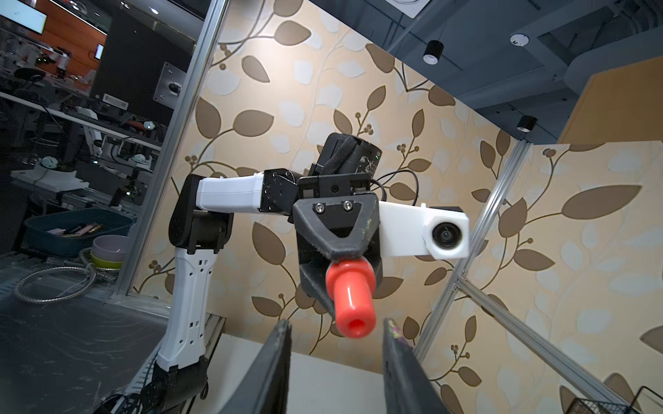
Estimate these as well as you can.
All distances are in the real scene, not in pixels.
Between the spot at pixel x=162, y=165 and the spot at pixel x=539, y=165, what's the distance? Roughly 47.7 inches.
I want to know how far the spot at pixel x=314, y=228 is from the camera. The spot at pixel x=314, y=228 sits about 6.0 inches away.
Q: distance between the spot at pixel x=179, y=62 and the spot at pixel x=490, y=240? Best guess: 48.7 inches.
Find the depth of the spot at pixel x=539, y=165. Its depth is about 31.8 inches.
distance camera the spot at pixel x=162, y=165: 25.9 inches, roughly.
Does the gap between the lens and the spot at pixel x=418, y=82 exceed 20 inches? yes
